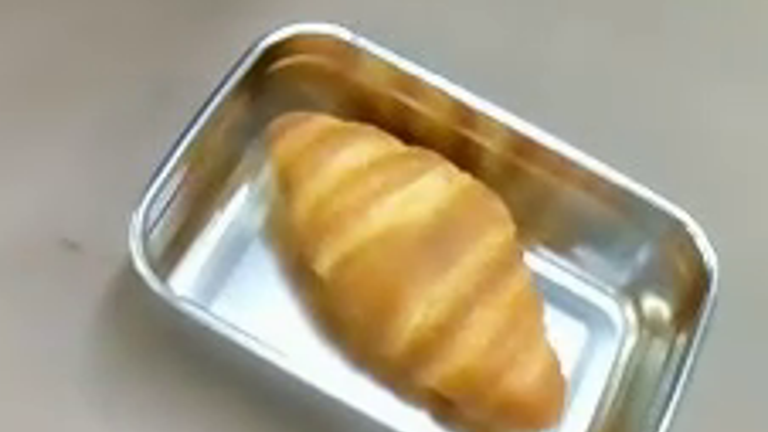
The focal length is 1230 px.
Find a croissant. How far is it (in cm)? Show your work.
Location: (409, 256)
Endpoints: (324, 326), (509, 218)
Span in pixels = √((509 − 324)² + (326 − 218)²) = 214 px
Real span ≈ 7.5 cm
Depth = focal length × real span ÷ span in pixels = 1230 × 7.5 ÷ 214 = 43.1 cm
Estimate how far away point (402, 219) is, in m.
0.418
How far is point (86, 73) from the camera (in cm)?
46.0
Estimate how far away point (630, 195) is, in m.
0.439
